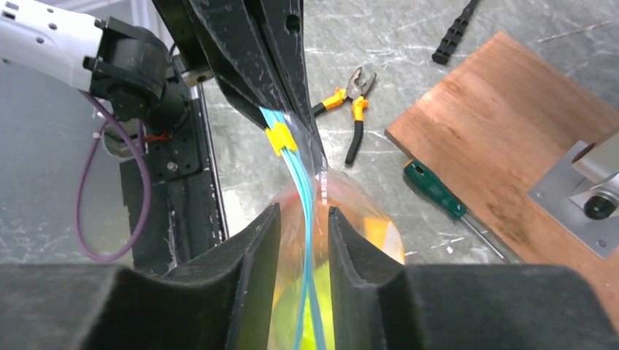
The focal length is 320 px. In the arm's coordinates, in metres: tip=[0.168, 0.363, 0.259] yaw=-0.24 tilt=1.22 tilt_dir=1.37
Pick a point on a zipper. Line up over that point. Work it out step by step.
Zipper: pixel (301, 175)
Where the gripper would land: (334, 257)
Error right in the picture ≈ -0.002 m
Error up in the picture ≈ 0.021 m
Picture right, in the arm's axes = (cos(yaw), sin(yaw)) = (cos(-0.24), sin(-0.24)) = (0.971, -0.238)
Picture up, in the arm's axes = (-sin(yaw), cos(yaw)) = (0.238, 0.971)
Move = error right × picture right + error up × picture up = -0.002 × (0.971, -0.238) + 0.021 × (0.238, 0.971) = (0.003, 0.021) m
New position = tip + move = (0.168, 0.363) + (0.003, 0.021) = (0.171, 0.384) m
Distance to move = √(0.003² + 0.021²) = 0.021 m
Lined up to begin with (within 0.02 m)? 0.021 ≥ 0.02, so no
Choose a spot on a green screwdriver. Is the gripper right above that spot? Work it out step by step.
Green screwdriver: pixel (433, 191)
Where the gripper would land: (334, 257)
Error right in the picture ≈ 0.119 m
Error up in the picture ≈ 0.072 m
Picture right, in the arm's axes = (cos(yaw), sin(yaw)) = (cos(-0.24), sin(-0.24)) = (0.971, -0.238)
Picture up, in the arm's axes = (-sin(yaw), cos(yaw)) = (0.238, 0.971)
Move = error right × picture right + error up × picture up = 0.119 × (0.971, -0.238) + 0.072 × (0.238, 0.971) = (0.133, 0.042) m
New position = tip + move = (0.168, 0.363) + (0.133, 0.042) = (0.301, 0.405) m
Distance to move = √(0.133² + 0.042²) = 0.139 m
Lined up (within 0.02 m)? 0.139 ≥ 0.02, so no
